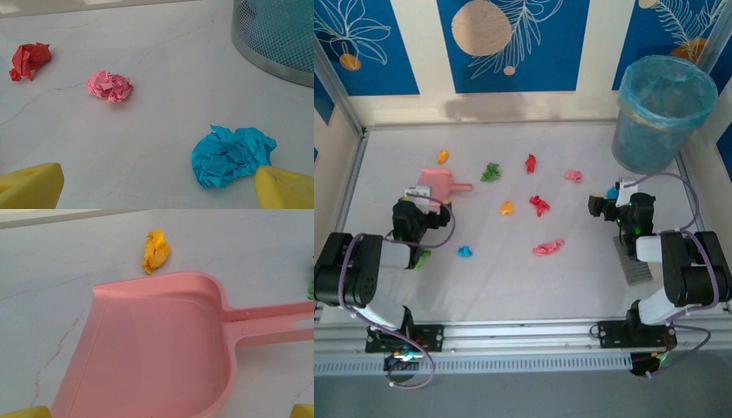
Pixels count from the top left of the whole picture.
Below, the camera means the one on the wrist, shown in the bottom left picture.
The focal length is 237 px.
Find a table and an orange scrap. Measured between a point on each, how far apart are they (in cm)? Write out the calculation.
Table: pixel (27, 305), depth ~ 24.2 cm
Orange scrap: pixel (155, 250), depth ~ 26.3 cm
Offset in the image plane ~ 14.6 cm
Depth offset = 26.3 - 24.2 = 2.1 cm
Total distance = sqrt(offset in the image plane**2 + depth offset**2) = sqrt(14.6**2 + 2.1**2) = 14.8 cm
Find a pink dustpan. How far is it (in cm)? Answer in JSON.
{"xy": [153, 353], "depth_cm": 19.0}
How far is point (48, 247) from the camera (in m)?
0.319
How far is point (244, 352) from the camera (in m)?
0.186
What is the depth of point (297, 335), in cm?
15.3
